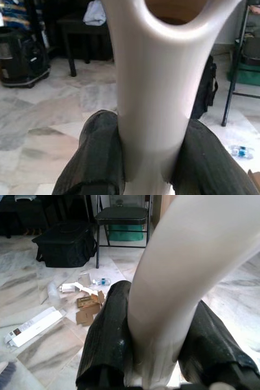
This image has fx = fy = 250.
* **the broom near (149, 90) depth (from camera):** 61 mm.
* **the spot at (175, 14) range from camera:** 65 mm.
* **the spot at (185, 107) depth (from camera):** 67 mm.
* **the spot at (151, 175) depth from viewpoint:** 82 mm.
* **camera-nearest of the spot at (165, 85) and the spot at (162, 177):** The spot at (165, 85).
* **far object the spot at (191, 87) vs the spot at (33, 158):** The spot at (33, 158).
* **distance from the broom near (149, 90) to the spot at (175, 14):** 21 mm.
